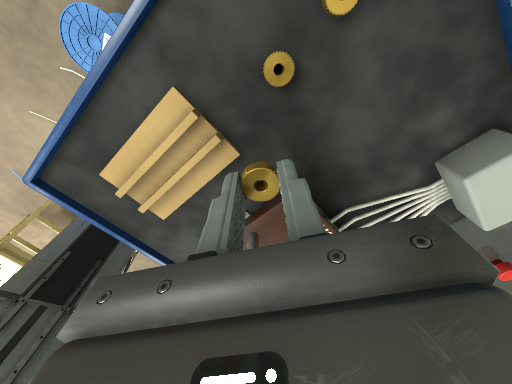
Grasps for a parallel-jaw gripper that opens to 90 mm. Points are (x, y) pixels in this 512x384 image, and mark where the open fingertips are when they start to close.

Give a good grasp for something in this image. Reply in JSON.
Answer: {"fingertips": [[264, 94], [293, 40]]}

